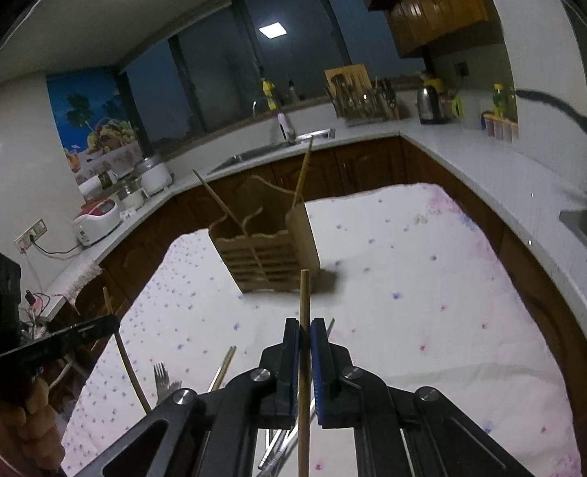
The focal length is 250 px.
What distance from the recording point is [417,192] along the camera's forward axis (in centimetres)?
55.5

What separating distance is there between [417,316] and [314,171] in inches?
45.56

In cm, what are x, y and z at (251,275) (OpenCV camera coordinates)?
(-7.3, 6.2, 42.0)

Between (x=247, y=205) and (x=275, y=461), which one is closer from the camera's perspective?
(x=275, y=461)

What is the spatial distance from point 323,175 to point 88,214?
54.34 inches

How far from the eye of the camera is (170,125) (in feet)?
6.538

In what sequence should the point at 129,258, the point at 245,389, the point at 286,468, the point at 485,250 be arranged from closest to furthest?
the point at 245,389 < the point at 286,468 < the point at 485,250 < the point at 129,258

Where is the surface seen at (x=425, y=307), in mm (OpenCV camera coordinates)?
(178, 90, 296)

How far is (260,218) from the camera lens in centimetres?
39.9

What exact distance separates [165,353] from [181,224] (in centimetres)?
136.1

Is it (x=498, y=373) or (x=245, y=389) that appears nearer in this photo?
(x=245, y=389)

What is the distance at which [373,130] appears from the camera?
4.173 feet

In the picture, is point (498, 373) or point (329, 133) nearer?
point (498, 373)

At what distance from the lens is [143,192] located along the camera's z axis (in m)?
1.577

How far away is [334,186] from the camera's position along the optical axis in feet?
4.495

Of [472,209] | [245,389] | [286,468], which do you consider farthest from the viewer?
[472,209]

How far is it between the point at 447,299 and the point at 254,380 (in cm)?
32.0

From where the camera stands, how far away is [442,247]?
15.01 inches

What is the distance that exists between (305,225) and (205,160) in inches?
73.13

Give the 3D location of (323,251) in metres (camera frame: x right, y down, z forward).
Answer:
(0.058, 0.025, 0.487)

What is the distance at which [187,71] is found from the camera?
172.2 centimetres

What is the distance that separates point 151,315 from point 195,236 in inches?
13.08

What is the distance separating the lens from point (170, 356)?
354 mm
